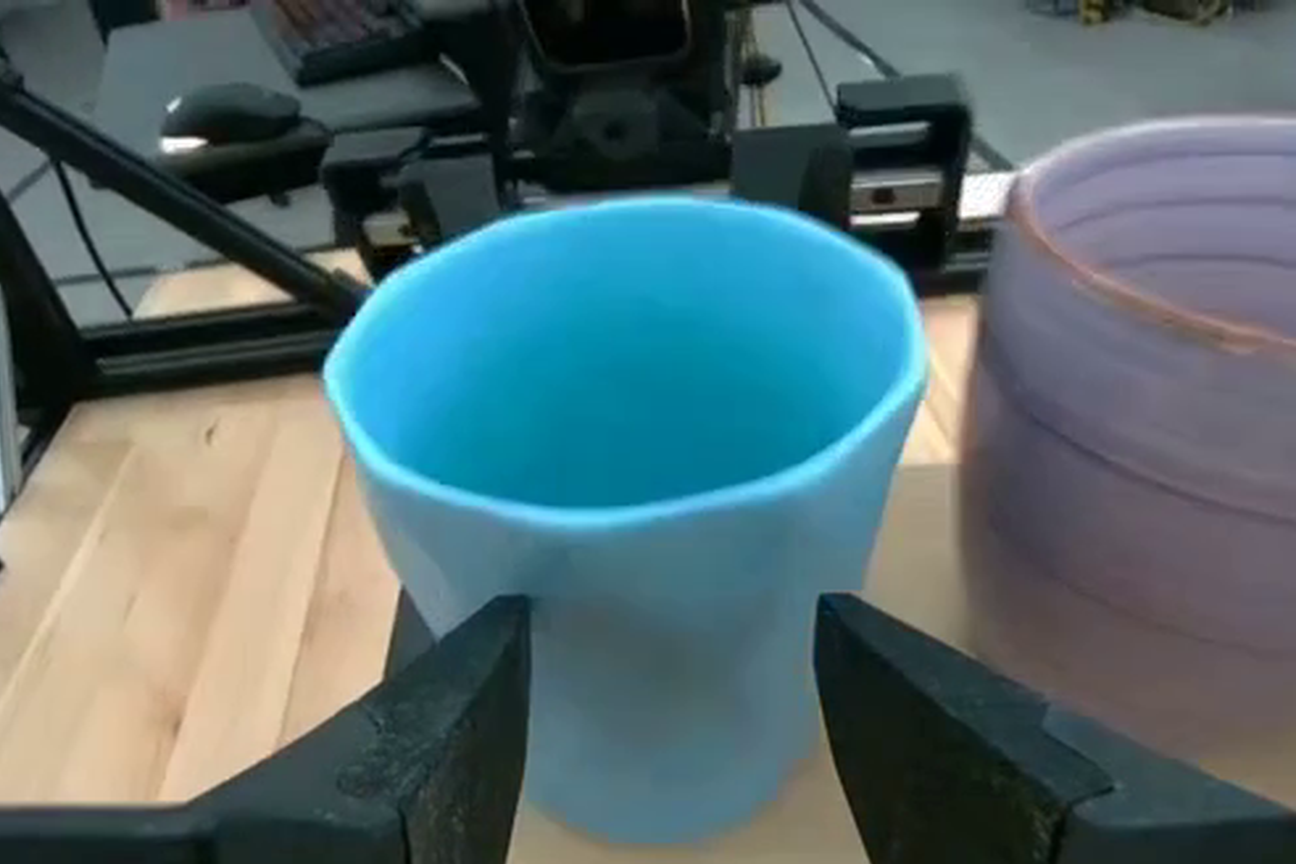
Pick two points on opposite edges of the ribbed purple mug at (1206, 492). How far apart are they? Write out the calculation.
True size: about 11.3 cm
Edges: (1206, 119), (1206, 738)
Apparent size = 738 - 119 = 619 px
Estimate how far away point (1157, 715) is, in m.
0.153
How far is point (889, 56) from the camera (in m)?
3.475
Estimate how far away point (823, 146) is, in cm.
22.6
